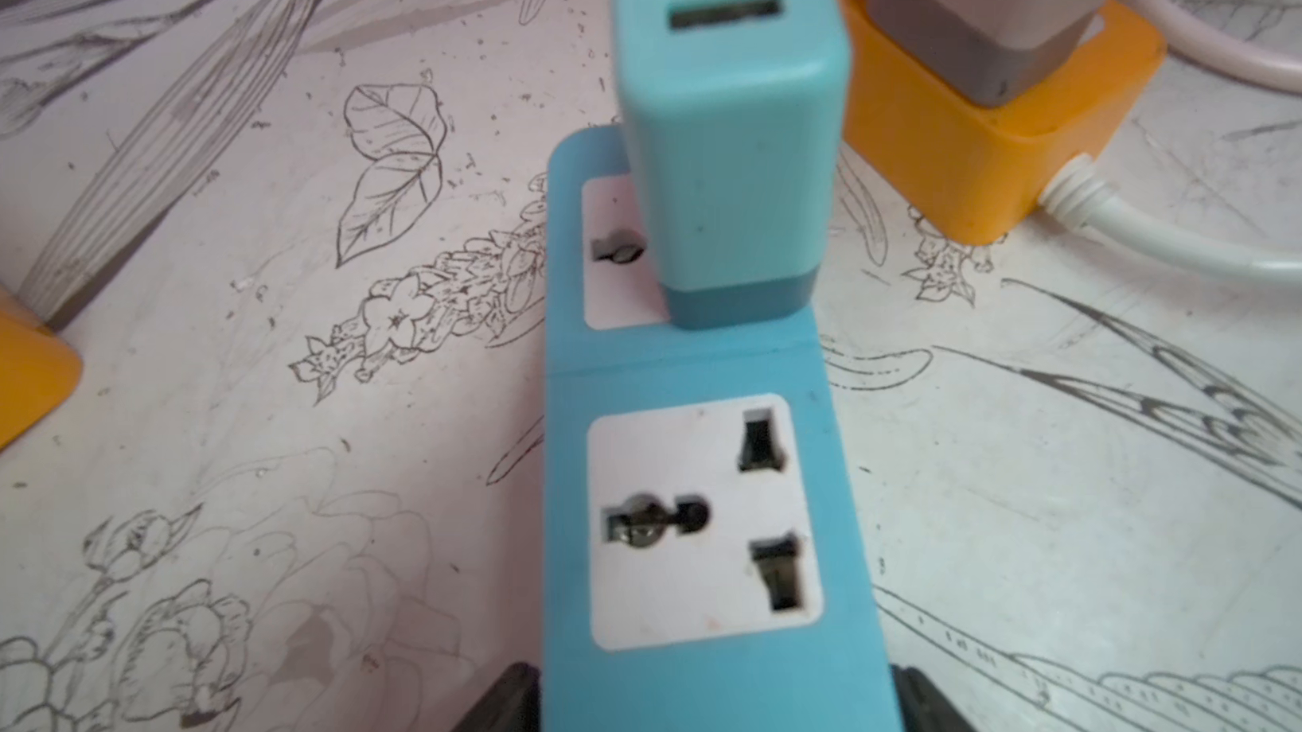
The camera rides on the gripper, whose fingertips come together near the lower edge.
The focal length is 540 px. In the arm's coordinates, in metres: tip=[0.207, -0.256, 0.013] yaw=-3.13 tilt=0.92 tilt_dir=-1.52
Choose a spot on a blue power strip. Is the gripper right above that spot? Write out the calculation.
Blue power strip: pixel (706, 520)
Spot straight below the gripper: (718, 694)
Error right in the image ~ 0.000 m
Error up in the image ~ 0.021 m
Image right, in the arm's axes = (cos(yaw), sin(yaw)) = (cos(-3.13), sin(-3.13)) = (-1.000, -0.012)
Image up, in the arm's axes = (-sin(yaw), cos(yaw)) = (0.012, -1.000)
Move = error right * image right + error up * image up = 0.000 * (-1.000, -0.012) + 0.021 * (0.012, -1.000) = (0.000, -0.021) m
New position = tip + move = (0.207, -0.256) + (0.000, -0.021) = (0.207, -0.277) m
Distance to move = sqrt(0.000**2 + (-0.021)**2) = 0.021 m
Lined up (within 0.02 m)? 0.021 >= 0.02, so no
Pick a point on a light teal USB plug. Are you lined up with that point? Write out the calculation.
Light teal USB plug: pixel (730, 172)
Spot straight below the gripper: (718, 694)
Error right in the image ~ 0.006 m
Error up in the image ~ 0.051 m
Image right, in the arm's axes = (cos(yaw), sin(yaw)) = (cos(-3.13), sin(-3.13)) = (-1.000, -0.012)
Image up, in the arm's axes = (-sin(yaw), cos(yaw)) = (0.012, -1.000)
Move = error right * image right + error up * image up = 0.006 * (-1.000, -0.012) + 0.051 * (0.012, -1.000) = (-0.005, -0.051) m
New position = tip + move = (0.207, -0.256) + (-0.005, -0.051) = (0.202, -0.307) m
Distance to move = sqrt((-0.005)**2 + (-0.051)**2) = 0.051 m
Lined up (within 0.02 m)? 0.051 >= 0.02, so no
